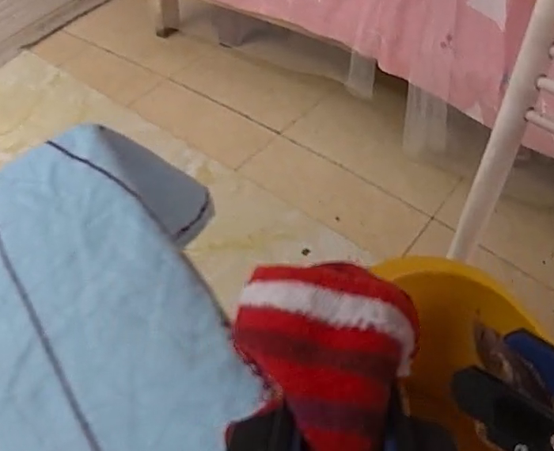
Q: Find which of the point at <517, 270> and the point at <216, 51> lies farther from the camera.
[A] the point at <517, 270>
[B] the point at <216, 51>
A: B
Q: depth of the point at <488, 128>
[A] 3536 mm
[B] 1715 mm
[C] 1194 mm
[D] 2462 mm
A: C
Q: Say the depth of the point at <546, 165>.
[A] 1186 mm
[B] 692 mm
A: A
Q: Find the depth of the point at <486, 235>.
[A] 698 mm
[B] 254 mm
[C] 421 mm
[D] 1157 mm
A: D
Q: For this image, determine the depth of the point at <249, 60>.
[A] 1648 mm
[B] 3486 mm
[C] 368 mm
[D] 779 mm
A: A
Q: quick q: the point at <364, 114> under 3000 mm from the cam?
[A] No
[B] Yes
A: B
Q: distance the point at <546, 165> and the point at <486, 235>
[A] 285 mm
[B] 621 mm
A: A
